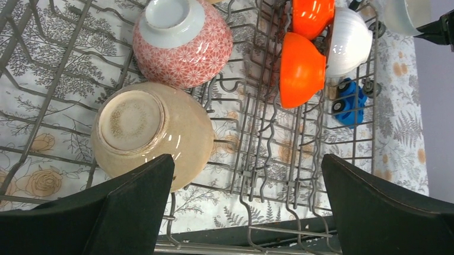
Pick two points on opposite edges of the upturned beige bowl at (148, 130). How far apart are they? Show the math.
True span ≈ 10.7 cm
Edge pixels: (95, 121), (212, 149)
Span in the image = √((212 − 95)² + (149 − 121)²) = 120 px
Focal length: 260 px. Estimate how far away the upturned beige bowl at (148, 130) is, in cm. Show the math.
Depth = focal length × true span / span in the image = 260 × 10.7 / 120 = 23.2 cm
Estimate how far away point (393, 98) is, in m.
0.633
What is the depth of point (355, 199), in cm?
10.3
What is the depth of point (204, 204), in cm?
33.4
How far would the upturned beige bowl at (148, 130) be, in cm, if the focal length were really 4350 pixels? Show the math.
Depth = focal length × true span / span in the image = 4350 × 10.7 / 120 = 387.9 cm
